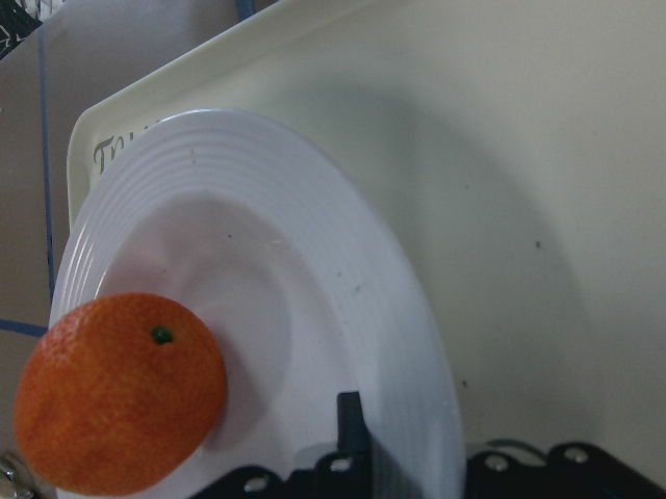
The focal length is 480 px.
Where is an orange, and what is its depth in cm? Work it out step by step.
Position in the image: (121, 392)
Edge pixels: (50, 329), (182, 461)
Apparent size = sqrt((182 - 50)**2 + (461 - 329)**2) = 187 px
Real size ~ 6.8 cm
Depth = focal length * real size / apparent size = 480 * 6.8 / 187 = 17.5 cm
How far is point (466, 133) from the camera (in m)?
0.151
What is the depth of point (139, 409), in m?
0.166
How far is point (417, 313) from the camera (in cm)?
11.6
